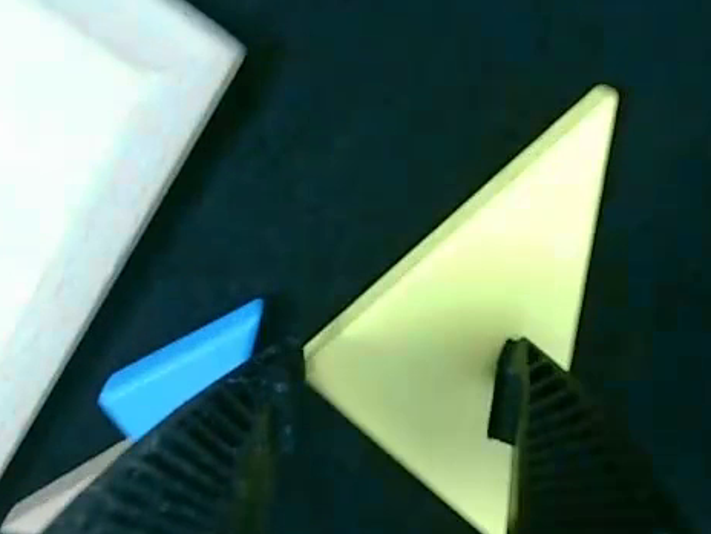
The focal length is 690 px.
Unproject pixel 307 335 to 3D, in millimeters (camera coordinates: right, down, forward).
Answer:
(-9, 13, 131)

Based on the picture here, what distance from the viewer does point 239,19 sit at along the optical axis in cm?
10.8

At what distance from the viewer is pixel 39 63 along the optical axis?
0.354 feet

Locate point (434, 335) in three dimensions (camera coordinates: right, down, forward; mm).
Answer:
(15, 13, 132)

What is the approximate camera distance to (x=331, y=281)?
0.415 feet

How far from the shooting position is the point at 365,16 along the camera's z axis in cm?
10.8

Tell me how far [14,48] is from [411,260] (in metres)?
0.073

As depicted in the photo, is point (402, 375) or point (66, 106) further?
point (402, 375)

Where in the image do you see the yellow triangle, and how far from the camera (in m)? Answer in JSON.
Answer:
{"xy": [481, 284], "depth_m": 0.128}

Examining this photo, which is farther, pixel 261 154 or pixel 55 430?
pixel 55 430

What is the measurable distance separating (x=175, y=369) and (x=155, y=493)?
3.8cm

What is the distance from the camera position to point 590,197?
0.121 meters

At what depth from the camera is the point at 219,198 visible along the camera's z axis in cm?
12.0

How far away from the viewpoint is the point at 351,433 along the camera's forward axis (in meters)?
0.141

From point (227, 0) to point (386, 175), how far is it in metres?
0.037

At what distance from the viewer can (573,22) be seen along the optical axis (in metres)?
0.109

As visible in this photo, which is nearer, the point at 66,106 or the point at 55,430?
the point at 66,106

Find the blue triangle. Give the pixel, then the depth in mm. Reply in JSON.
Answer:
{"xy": [183, 369], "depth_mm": 128}

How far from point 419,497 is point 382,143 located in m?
0.077
